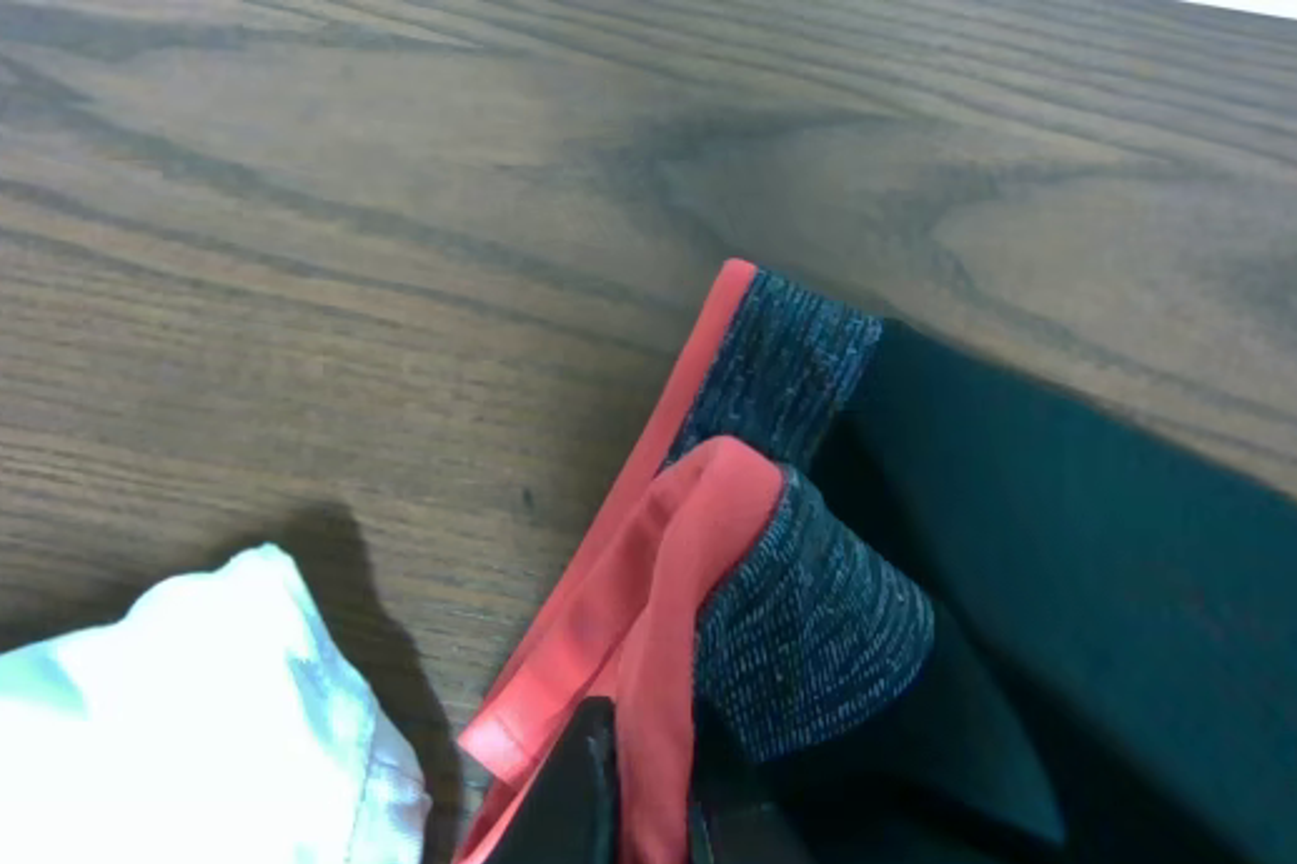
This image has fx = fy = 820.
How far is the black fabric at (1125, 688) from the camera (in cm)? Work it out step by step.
True span ≈ 10.9 cm
Opposite edges: (1063, 823), (1226, 471)
Span in the image = sqrt((1226 - 1063)^2 + (823 - 471)^2) = 388 px
Distance from the camera = focal length * true span / span in the image = 820 * 10.9 / 388 = 23.0 cm
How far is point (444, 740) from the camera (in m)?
0.207
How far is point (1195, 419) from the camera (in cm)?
23.5
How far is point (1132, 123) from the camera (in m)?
0.259
